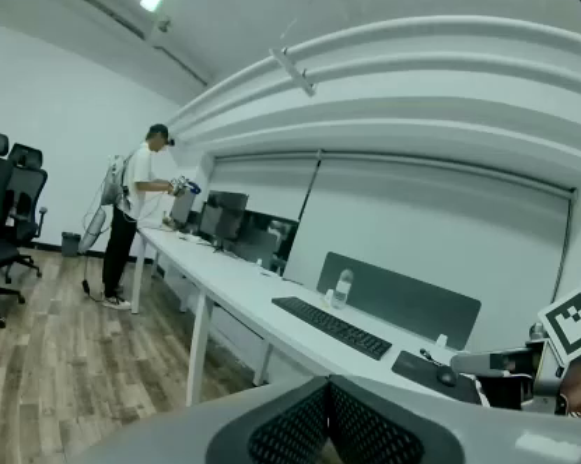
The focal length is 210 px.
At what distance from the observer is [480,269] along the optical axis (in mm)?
833

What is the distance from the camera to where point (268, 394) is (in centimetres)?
7.6

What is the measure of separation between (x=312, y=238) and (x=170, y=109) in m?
3.578

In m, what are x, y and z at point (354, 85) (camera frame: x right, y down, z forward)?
(0.411, -1.058, 1.343)

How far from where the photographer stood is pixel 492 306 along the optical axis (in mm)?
740

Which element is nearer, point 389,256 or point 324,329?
point 324,329

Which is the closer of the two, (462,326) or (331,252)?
(462,326)

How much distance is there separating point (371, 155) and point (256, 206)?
121.0cm

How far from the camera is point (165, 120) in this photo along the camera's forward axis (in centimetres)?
298.7

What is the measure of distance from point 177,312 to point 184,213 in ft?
3.478

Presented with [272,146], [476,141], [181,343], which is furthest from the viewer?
[272,146]

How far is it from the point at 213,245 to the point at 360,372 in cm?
168.6

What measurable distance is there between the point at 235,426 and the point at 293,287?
1.125 meters

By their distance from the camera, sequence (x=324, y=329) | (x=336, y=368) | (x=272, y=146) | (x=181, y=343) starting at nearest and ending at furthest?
(x=336, y=368) → (x=324, y=329) → (x=181, y=343) → (x=272, y=146)

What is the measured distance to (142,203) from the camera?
6.307 ft

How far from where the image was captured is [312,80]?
1.322m

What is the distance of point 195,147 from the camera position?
330.0cm

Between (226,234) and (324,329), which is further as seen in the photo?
(226,234)

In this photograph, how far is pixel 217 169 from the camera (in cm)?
302.2

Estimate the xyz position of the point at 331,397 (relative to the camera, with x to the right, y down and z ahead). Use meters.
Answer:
(0.017, 0.081, 0.083)

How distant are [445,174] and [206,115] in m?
2.512

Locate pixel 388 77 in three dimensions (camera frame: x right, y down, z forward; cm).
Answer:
(59.5, -106.1, 118.5)

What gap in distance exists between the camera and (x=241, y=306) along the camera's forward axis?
655mm
